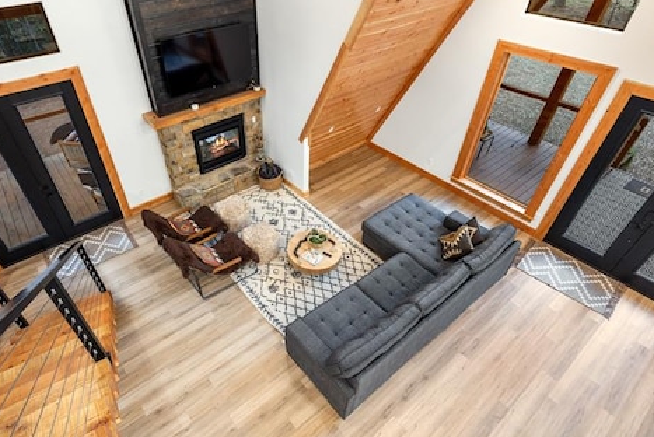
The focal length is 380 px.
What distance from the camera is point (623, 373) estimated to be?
4.11 meters

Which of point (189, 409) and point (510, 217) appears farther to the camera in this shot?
point (510, 217)

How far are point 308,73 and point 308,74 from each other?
0.02 m

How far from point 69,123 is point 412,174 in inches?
218

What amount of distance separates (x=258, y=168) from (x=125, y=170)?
200 cm

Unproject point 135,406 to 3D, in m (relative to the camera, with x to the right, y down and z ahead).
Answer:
(-1.81, 1.76, 3.42)

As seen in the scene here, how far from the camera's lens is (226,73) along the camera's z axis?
4989 millimetres

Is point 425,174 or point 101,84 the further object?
point 425,174

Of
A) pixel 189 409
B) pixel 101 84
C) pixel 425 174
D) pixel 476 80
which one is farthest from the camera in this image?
pixel 425 174

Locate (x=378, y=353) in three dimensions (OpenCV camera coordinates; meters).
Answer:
(0.40, 1.10, 3.21)

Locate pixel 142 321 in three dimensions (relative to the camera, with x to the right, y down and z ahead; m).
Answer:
(-2.09, 1.16, 4.09)

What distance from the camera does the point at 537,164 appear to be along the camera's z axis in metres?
6.74

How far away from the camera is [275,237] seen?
484 cm

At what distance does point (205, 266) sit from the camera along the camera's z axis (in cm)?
399

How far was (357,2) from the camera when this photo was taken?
11.8ft

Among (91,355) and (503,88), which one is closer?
(91,355)

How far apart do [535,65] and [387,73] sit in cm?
377

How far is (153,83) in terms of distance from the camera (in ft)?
14.5

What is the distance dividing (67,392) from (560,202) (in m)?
5.47

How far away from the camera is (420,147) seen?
20.7 ft

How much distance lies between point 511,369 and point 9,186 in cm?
713

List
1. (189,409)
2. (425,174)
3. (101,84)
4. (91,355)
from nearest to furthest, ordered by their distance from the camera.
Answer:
(91,355)
(189,409)
(101,84)
(425,174)

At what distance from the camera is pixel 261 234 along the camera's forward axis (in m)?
4.81
